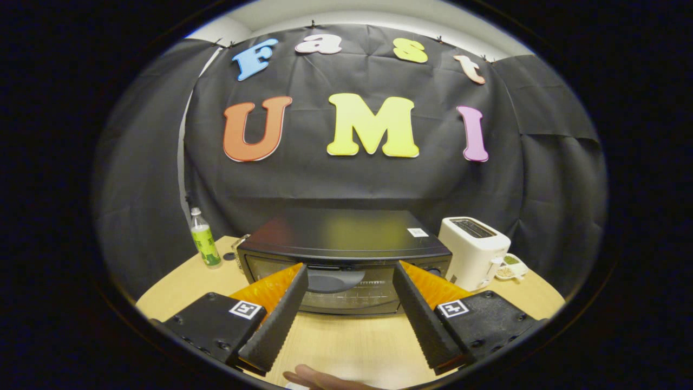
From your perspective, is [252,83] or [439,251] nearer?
[439,251]

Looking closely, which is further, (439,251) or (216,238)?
(216,238)

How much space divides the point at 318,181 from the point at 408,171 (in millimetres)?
325

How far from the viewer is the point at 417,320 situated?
0.07 metres

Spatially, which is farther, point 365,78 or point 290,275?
point 365,78

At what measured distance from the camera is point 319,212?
1.290 ft

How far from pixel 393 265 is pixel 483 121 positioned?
0.90m

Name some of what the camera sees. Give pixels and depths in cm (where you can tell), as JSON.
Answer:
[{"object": "wooden table", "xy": [346, 341]}, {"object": "closed toaster oven", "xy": [345, 254], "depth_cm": 22.0}]

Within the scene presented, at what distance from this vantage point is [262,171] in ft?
1.91

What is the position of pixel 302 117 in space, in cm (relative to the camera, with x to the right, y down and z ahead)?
(-18.2, -36.6, 57.8)

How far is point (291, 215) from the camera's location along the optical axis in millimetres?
362

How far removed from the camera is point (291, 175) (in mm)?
592

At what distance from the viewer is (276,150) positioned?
1.900 feet

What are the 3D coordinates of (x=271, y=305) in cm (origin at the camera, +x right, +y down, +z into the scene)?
(-4.6, 6.8, 7.8)

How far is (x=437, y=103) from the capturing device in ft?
1.97

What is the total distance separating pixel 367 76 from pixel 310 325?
3.178ft

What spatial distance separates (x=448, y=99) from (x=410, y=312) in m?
0.91

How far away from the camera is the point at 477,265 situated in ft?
0.91
